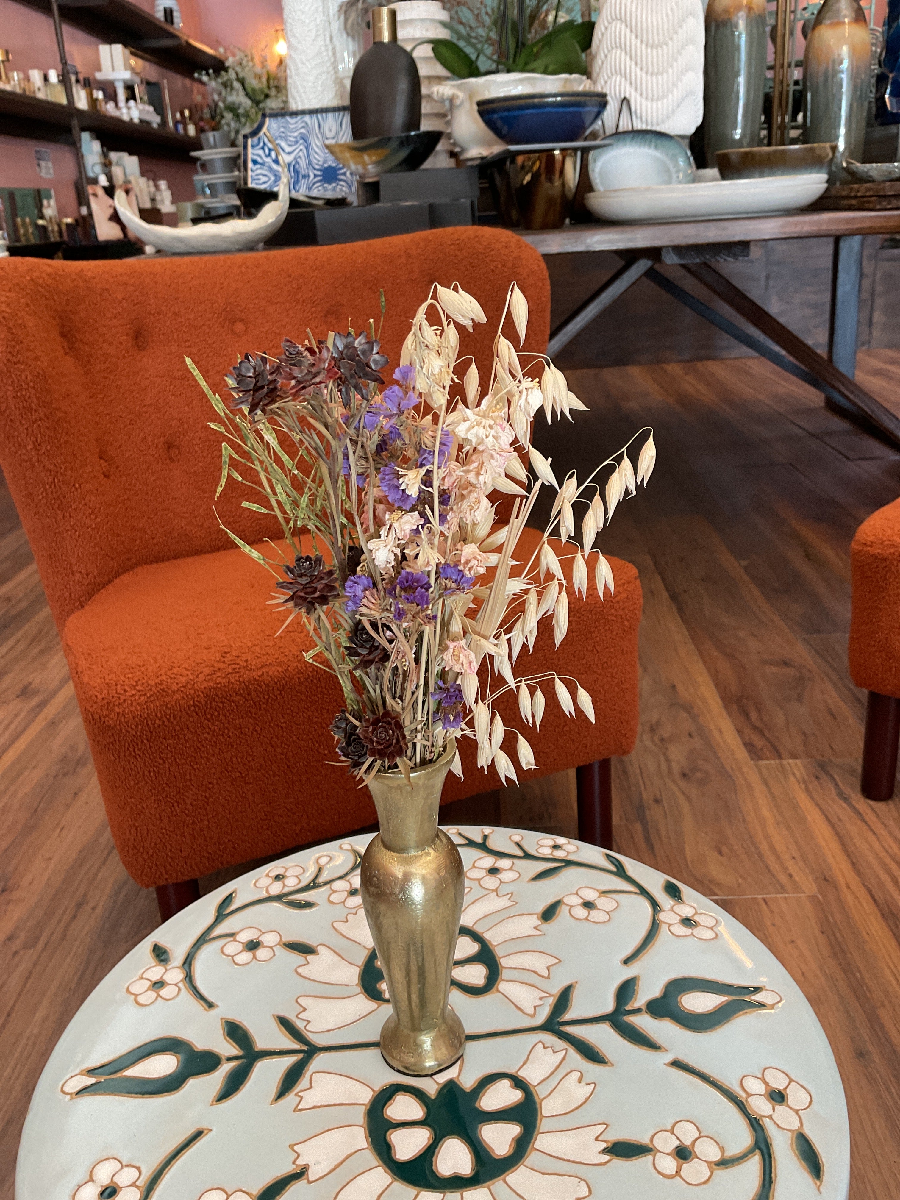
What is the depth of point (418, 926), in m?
0.559
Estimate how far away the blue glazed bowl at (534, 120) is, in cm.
195.0
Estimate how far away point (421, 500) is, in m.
0.456
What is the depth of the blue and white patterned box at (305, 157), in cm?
235.2
